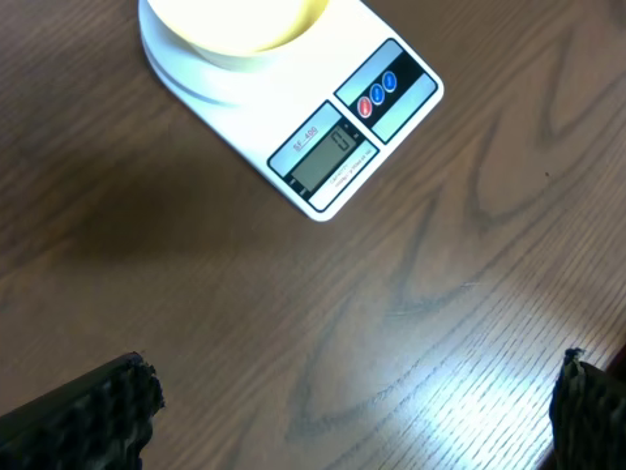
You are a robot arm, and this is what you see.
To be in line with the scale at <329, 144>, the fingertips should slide 2.2 cm left.
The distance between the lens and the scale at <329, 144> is 31.6 cm.
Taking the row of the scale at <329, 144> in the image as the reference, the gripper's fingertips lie below it.
